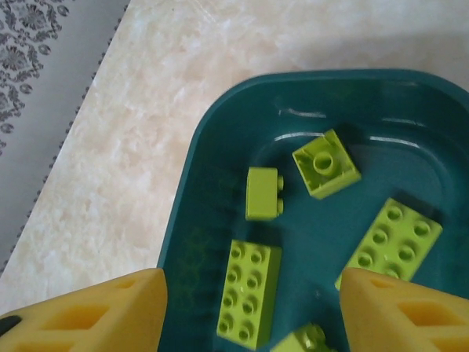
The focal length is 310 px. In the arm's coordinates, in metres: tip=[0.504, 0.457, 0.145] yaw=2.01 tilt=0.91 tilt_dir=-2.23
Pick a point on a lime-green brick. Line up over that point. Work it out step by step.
Lime-green brick: pixel (326, 167)
Spot straight below the gripper: (351, 277)
Gap right in the picture ≈ -0.003 m
Gap up in the picture ≈ 0.068 m
Picture right, in the arm's axes = (cos(yaw), sin(yaw)) = (cos(2.01), sin(2.01)) = (-0.425, 0.905)
Picture up, in the arm's axes = (-sin(yaw), cos(yaw)) = (-0.905, -0.425)
Move = gap right * picture right + gap up * picture up = -0.003 * (-0.425, 0.905) + 0.068 * (-0.905, -0.425) = (-0.060, -0.032) m
Goal = tip + move = (0.504, 0.457) + (-0.060, -0.032) = (0.444, 0.425) m
Length of the move = sqrt((-0.060)^2 + (-0.032)^2) = 0.068 m
Lined up to begin with (within 0.02 m)? 0.068 >= 0.02, so no
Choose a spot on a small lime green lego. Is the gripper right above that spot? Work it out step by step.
Small lime green lego: pixel (246, 310)
Spot straight below the gripper: (351, 277)
Gap right in the picture ≈ -0.065 m
Gap up in the picture ≈ -0.020 m
Picture right, in the arm's axes = (cos(yaw), sin(yaw)) = (cos(2.01), sin(2.01)) = (-0.425, 0.905)
Picture up, in the arm's axes = (-sin(yaw), cos(yaw)) = (-0.905, -0.425)
Move = gap right * picture right + gap up * picture up = -0.065 * (-0.425, 0.905) + (-0.020) * (-0.905, -0.425) = (0.046, -0.050) m
Goal = tip + move = (0.504, 0.457) + (0.046, -0.050) = (0.550, 0.407) m
Length of the move = sqrt(0.046^2 + (-0.050)^2) = 0.068 m
Lined up (within 0.02 m)? 0.068 >= 0.02, so no
